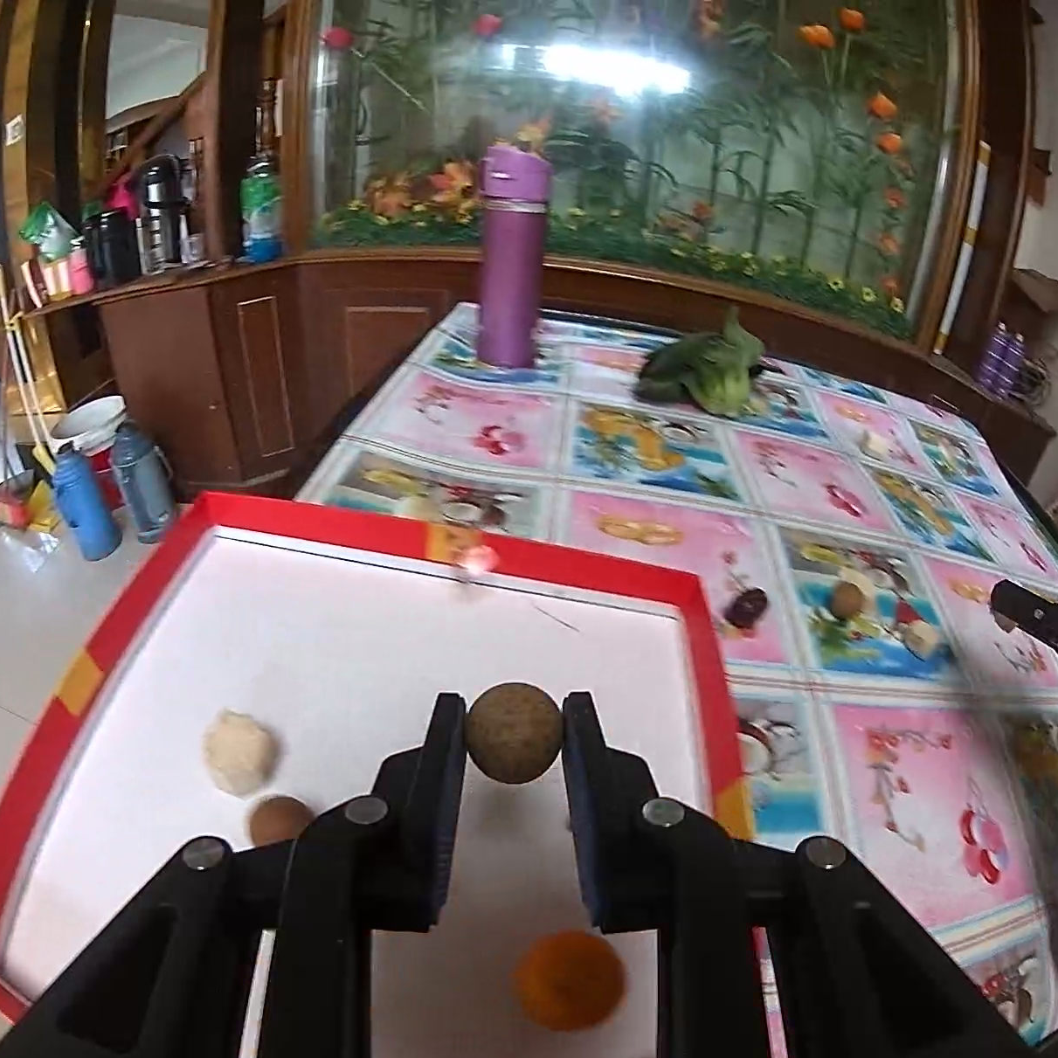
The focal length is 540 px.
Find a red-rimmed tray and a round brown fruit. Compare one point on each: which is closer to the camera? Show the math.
Red-rimmed tray: pixel (376, 525), depth: about 25.5 cm
Round brown fruit: pixel (514, 732), depth: about 10.7 cm
Depths: 10.7 < 25.5
Closer to the camera: round brown fruit
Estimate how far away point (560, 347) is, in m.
0.564
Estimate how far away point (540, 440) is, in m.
0.398
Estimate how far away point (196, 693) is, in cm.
19.5
